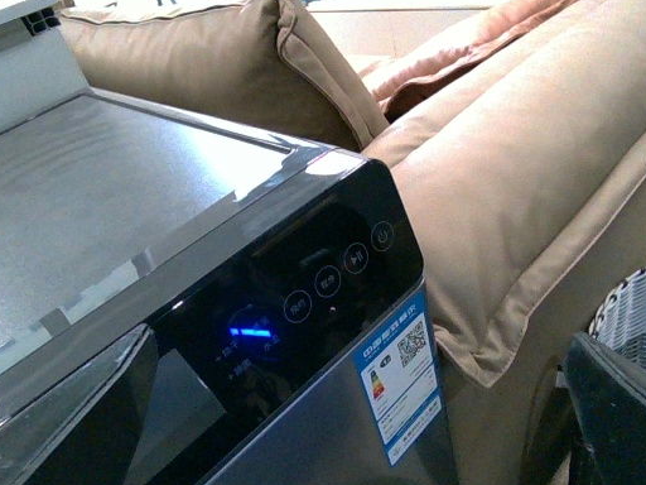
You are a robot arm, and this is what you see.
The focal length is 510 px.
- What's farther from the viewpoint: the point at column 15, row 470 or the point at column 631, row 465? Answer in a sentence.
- From the camera's viewpoint, the farther of the point at column 15, row 470 and the point at column 631, row 465 is the point at column 631, row 465.
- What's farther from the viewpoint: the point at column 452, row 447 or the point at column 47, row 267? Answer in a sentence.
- From the camera's viewpoint, the farther of the point at column 452, row 447 and the point at column 47, row 267 is the point at column 452, row 447.
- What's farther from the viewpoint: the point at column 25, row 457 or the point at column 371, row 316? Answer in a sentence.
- From the camera's viewpoint, the farther of the point at column 25, row 457 and the point at column 371, row 316 is the point at column 371, row 316.
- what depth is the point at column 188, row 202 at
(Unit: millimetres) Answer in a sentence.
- The point at column 188, row 202 has a depth from the camera of 317 mm.
